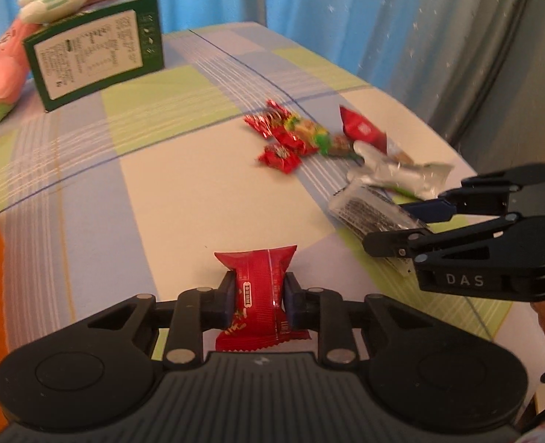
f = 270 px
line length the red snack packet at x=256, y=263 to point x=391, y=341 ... 0.090 meters.
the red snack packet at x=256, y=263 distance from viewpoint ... 0.144 meters.
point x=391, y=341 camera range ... 0.065 meters.
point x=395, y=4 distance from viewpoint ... 0.607 meters.
